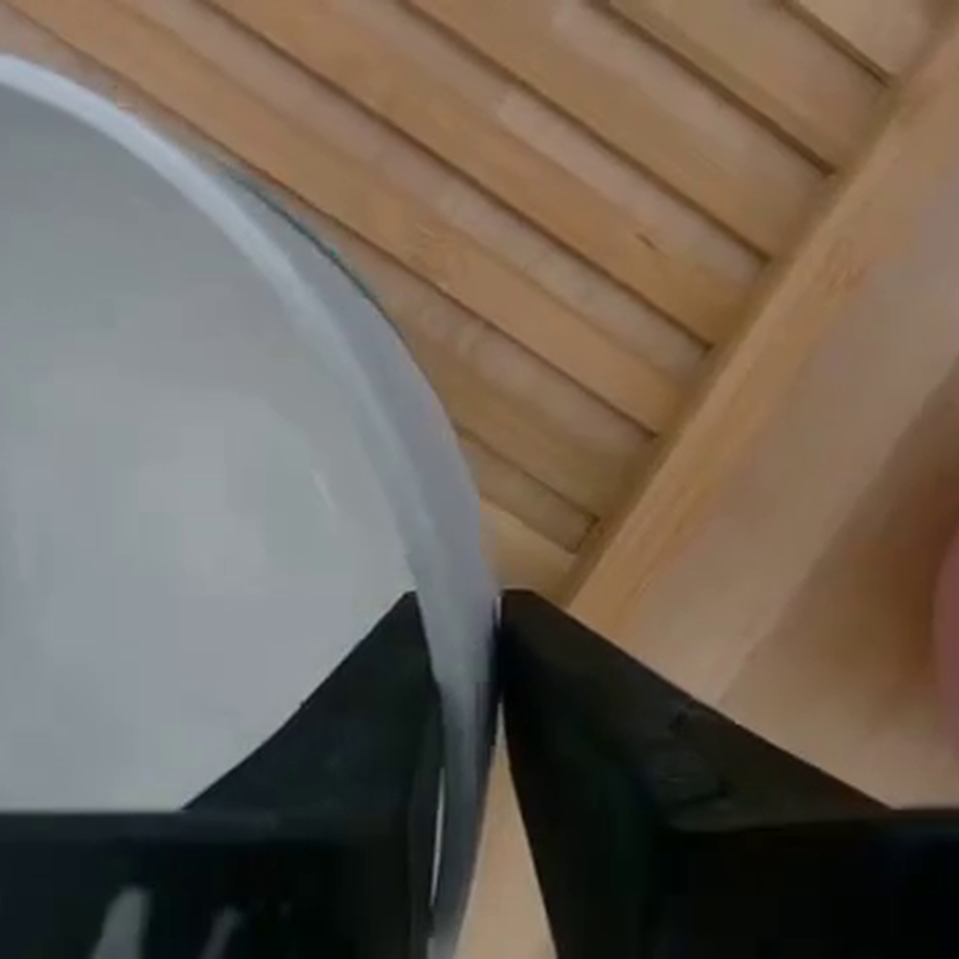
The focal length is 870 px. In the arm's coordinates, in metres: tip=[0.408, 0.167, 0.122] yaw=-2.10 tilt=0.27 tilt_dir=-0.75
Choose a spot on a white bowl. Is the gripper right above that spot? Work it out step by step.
White bowl: at (25, 483)
Going straight down, the gripper lands at: (480, 638)
Gap right in the picture ~ -0.075 m
Gap up in the picture ~ 0.016 m
Picture right, in the arm's axes = (cos(yaw), sin(yaw)) = (cos(-2.10), sin(-2.10)) = (-0.505, -0.863)
Picture up, in the arm's axes = (-sin(yaw), cos(yaw)) = (0.863, -0.505)
Move = gap right * picture right + gap up * picture up = -0.075 * (-0.505, -0.863) + 0.016 * (0.863, -0.505) = (0.052, 0.057) m
Goal = tip + move = (0.408, 0.167) + (0.052, 0.057) = (0.460, 0.224) m
Length of the move = sqrt(0.052**2 + 0.057**2) = 0.077 m
Lined up (within 0.02 m)? 0.077 >= 0.02, so no
